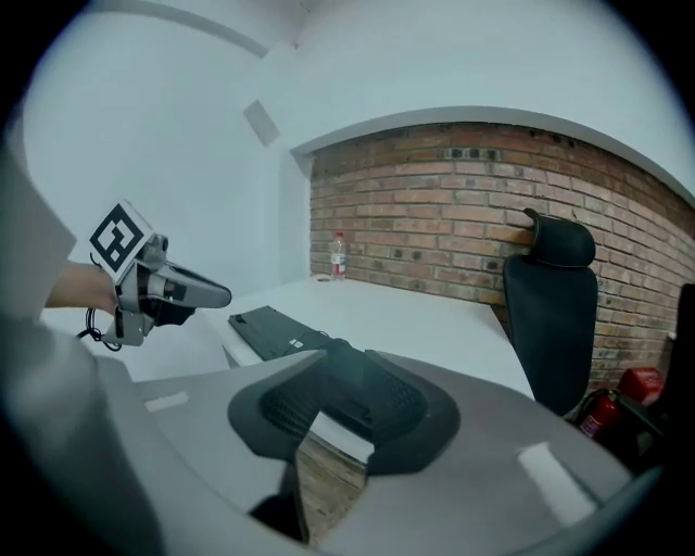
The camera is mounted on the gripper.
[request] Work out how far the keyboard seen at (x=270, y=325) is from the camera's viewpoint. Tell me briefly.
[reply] Roughly 34 centimeters from the viewpoint.
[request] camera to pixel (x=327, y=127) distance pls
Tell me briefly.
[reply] About 56 centimeters from the camera.
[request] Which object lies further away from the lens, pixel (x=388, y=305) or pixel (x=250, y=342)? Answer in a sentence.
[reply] Pixel (x=388, y=305) lies farther out.
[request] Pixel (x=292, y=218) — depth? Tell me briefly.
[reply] Around 81 centimeters.
